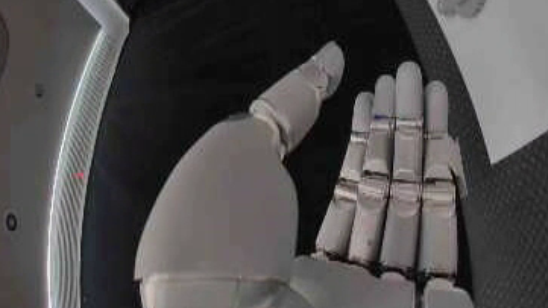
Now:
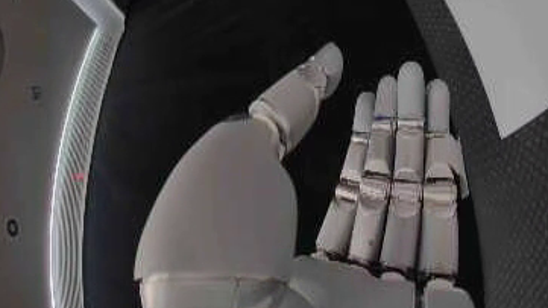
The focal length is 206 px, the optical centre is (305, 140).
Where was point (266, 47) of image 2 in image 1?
[268, 59]
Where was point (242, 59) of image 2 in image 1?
[244, 69]
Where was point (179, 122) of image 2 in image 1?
[181, 127]
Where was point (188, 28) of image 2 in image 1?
[192, 35]
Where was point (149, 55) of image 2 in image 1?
[153, 59]
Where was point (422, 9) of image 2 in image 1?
[420, 32]
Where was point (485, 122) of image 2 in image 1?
[476, 144]
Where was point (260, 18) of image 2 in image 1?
[263, 30]
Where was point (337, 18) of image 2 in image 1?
[339, 33]
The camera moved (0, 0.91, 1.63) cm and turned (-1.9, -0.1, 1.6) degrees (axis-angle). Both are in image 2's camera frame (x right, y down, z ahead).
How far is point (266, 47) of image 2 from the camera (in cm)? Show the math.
Match in image 1: (268, 59)
Lens distortion: too large to triangulate
Estimated depth ≈ 81.1 cm
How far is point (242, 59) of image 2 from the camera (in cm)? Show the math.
Match in image 1: (244, 69)
Lens distortion: too large to triangulate
Estimated depth ≈ 82.3 cm
